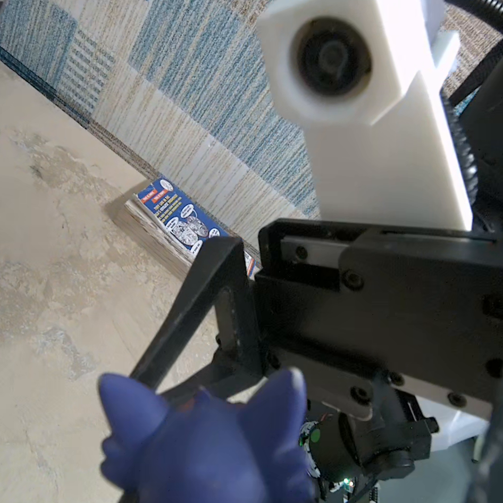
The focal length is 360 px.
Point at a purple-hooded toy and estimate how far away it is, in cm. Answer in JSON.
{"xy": [209, 459], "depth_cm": 7.2}
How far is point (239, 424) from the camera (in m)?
0.076
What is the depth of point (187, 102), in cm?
55.3
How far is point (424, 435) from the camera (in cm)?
32.3
